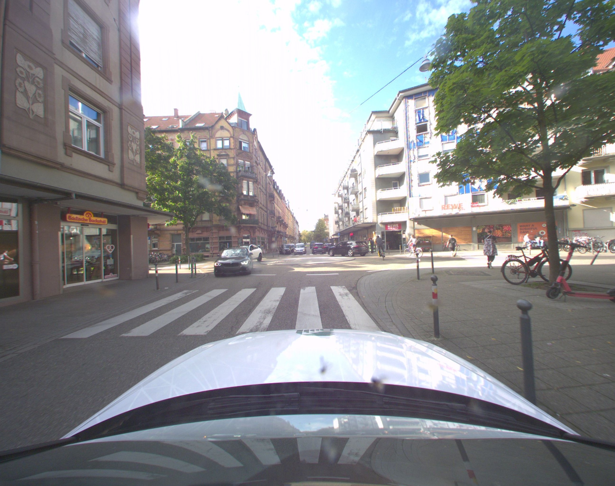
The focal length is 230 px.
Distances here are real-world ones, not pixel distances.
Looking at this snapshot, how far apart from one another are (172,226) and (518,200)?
134ft

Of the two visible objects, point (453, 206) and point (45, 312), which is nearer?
point (45, 312)

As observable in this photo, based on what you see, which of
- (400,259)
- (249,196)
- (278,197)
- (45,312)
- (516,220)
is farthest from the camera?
(278,197)

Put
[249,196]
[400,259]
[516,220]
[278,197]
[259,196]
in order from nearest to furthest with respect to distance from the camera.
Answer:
[400,259], [516,220], [249,196], [259,196], [278,197]

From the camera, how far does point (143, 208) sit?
9680 millimetres

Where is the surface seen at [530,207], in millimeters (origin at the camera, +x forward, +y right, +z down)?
(19708, 18698, -2881)

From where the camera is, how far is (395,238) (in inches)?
1160

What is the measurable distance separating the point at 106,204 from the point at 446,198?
88.2 feet

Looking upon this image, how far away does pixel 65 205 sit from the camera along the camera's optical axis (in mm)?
7822

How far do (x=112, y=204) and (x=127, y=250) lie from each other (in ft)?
9.58

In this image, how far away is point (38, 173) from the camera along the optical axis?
7050mm

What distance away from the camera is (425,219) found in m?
23.3

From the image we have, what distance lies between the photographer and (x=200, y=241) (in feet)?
111

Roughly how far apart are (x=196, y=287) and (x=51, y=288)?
13.5 ft

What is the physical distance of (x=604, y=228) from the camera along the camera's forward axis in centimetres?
1932

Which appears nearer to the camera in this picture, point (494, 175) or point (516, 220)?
point (494, 175)

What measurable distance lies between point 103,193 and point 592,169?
34488 mm

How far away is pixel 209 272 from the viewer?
14.2m

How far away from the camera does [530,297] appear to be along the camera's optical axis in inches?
199

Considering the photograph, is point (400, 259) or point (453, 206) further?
point (453, 206)

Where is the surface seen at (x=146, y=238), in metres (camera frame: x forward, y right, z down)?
(11.35, -8.17, -0.17)

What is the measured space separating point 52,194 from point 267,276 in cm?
730

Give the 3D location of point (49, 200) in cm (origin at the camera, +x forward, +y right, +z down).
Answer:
(685, -781, -122)
